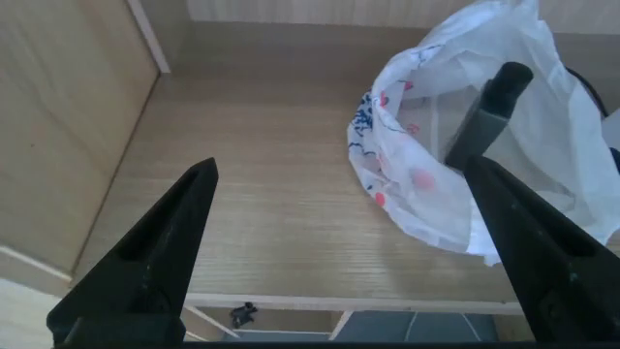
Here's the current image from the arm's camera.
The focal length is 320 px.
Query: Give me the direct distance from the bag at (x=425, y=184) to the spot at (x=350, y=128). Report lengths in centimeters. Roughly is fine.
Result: 13
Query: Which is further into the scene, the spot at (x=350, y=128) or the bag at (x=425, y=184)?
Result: spot at (x=350, y=128)
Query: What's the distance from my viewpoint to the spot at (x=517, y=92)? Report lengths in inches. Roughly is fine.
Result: 12
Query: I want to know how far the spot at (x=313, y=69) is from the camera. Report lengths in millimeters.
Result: 476
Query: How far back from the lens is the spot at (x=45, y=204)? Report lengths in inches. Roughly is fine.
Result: 11
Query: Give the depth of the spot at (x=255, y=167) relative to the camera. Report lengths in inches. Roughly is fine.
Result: 15
